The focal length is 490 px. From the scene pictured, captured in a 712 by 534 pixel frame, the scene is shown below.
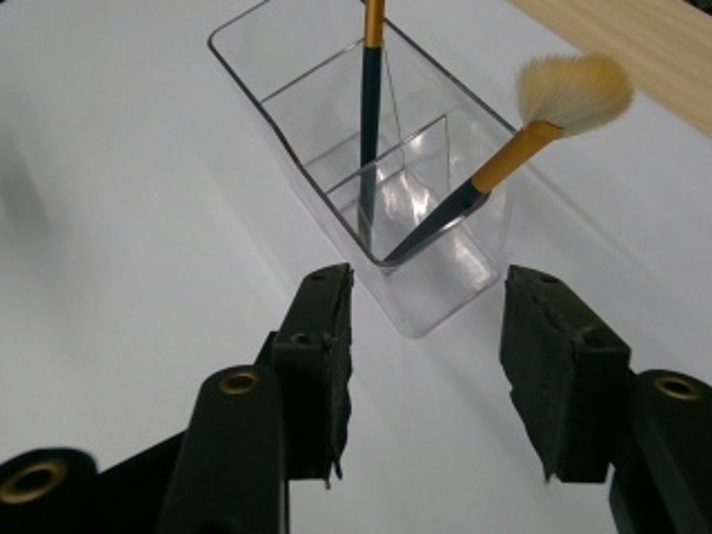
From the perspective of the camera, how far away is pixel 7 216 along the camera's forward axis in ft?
1.079

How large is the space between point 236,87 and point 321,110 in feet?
0.124

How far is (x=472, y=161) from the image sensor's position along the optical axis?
0.191 metres

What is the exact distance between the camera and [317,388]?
0.239ft

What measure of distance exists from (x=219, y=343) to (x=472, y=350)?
131 millimetres

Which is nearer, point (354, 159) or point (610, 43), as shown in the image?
point (354, 159)

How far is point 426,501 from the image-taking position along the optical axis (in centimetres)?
20.5

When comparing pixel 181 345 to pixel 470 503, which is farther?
pixel 181 345

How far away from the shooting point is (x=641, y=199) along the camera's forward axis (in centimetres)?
24.3

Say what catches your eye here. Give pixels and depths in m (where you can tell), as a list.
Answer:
- clear plastic holder [432, 285]
- upright brush [370, 123]: 0.204 m

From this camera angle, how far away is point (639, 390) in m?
0.065

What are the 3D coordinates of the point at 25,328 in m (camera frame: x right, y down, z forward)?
(-0.192, 0.036, 0.289)

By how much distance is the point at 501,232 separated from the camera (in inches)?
7.90

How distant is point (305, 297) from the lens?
0.291ft

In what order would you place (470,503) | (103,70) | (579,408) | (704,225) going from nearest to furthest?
1. (579,408)
2. (470,503)
3. (704,225)
4. (103,70)

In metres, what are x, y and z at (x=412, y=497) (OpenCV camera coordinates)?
(0.025, 0.099, 0.207)

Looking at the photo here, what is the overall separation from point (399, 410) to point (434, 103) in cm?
13.6

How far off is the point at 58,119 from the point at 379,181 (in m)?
0.290
